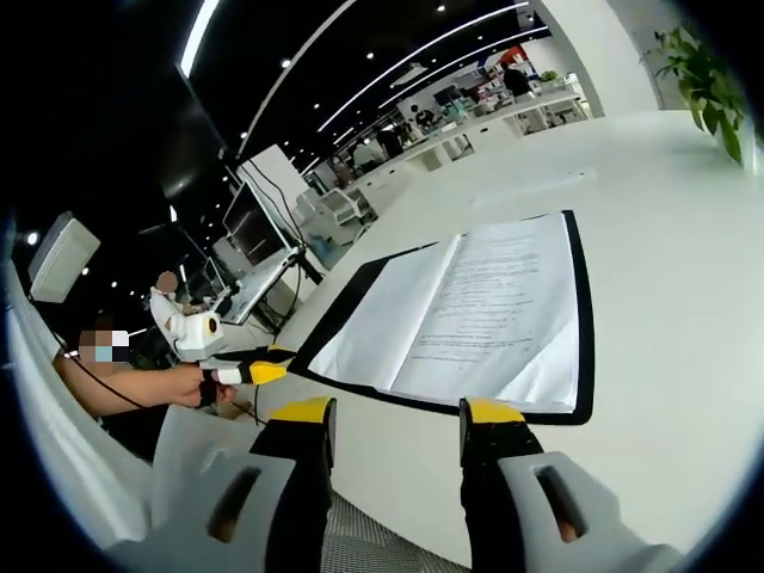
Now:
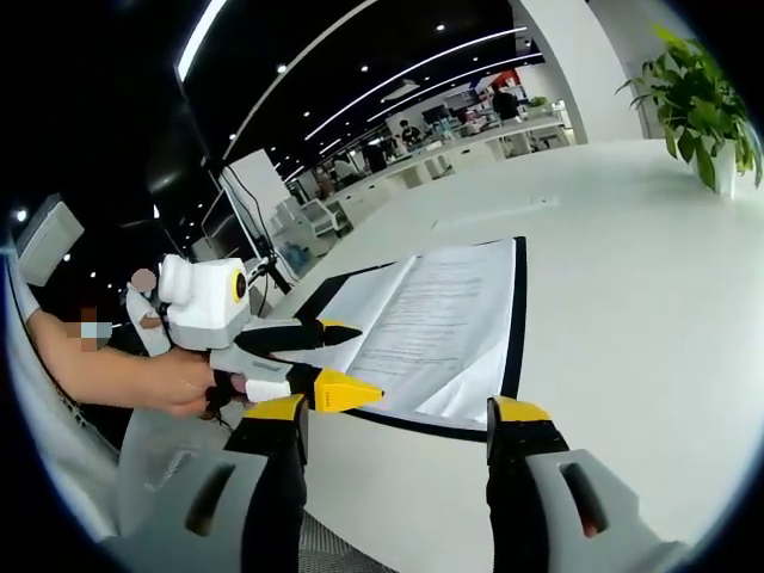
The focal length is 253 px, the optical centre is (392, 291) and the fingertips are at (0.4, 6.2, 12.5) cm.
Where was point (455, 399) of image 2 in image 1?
[537, 383]
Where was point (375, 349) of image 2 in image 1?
[435, 335]
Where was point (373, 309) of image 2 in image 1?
[424, 293]
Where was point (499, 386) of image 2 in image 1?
[577, 366]
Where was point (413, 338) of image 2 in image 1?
[476, 320]
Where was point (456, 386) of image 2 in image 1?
[536, 368]
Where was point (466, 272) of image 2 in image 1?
[519, 248]
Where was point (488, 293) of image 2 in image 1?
[548, 268]
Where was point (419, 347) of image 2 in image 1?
[486, 330]
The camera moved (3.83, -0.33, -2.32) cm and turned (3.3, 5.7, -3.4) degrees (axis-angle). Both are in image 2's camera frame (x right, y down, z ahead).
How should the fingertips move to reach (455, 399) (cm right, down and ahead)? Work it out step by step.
In image 1: (537, 383)
Lens distortion: too large to triangulate
Estimated depth: about 19.1 cm
Right of the camera: about 5.2 cm
Down from the camera: about 9.0 cm
Offset = (right, down, depth) - fingertips = (5.2, 9.0, 19.1) - (0.4, 6.2, 12.5) = (4.8, 2.8, 6.6) cm
Would closing now pinch that exact spot? no
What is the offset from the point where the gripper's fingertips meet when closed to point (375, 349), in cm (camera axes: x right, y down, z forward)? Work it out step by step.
In image 1: (435, 335)
Lens distortion: small
Corrected for the turn = (435, 335) rotated by (-3.3, -5.7, 3.4) degrees = (407, 351)
Parallax in x = 407 - 375 = 32 px
Pixels from centre = 407 - 392 = 15 px
Depth = (focal length * move right - pixels from centre * move ahead) / parallax = (253 * 3.83 - 15 * (-2.32)) / 32 = (968.99 - (-34.8)) / 32 = 1003.79 / 32 = 31.4 cm
Right of the camera = (x - centre x) * depth / focal length = (375 - 392) * 31.4 / 253 = -2.1 cm
Down from the camera = (y - centre y) * depth / focal length = (349 - 291) * 31.4 / 253 = 7.2 cm
Offset = (right, down, depth) - fingertips = (-2.1, 7.2, 31.4) - (0.4, 6.2, 12.5) = (-2.5, 1.0, 18.9) cm
Would closing now pinch that exact spot? no
